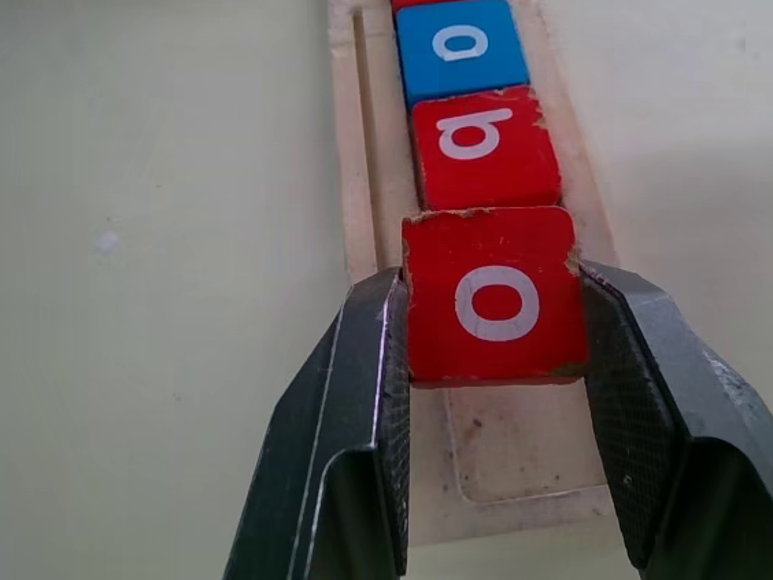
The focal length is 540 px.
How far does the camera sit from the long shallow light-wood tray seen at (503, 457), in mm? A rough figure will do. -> Around 106 millimeters.
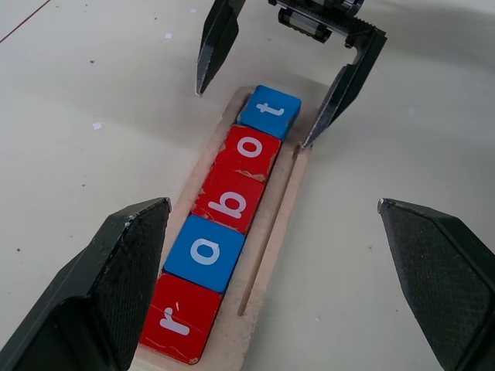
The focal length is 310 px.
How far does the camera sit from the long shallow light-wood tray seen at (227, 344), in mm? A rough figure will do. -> Around 138 millimeters.
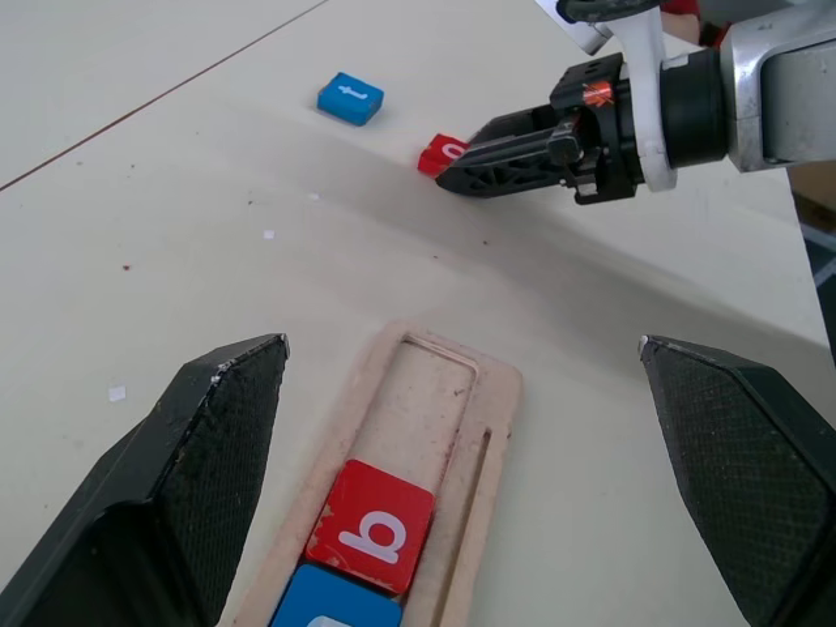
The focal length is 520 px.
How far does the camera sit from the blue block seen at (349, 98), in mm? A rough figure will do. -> Around 286 millimeters.
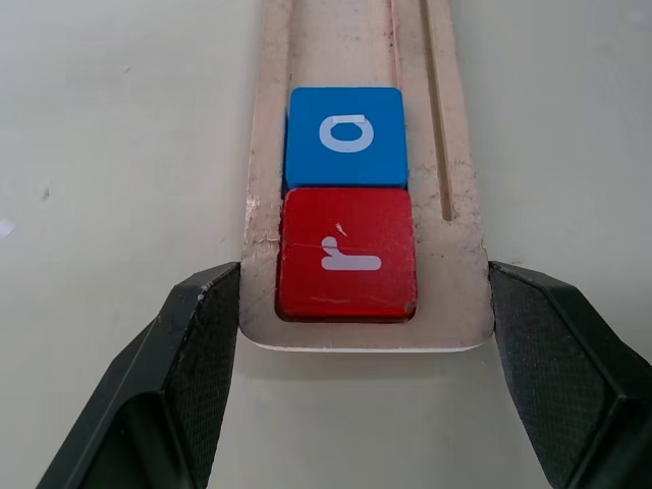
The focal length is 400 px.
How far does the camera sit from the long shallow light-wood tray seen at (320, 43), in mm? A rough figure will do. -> Around 122 millimeters.
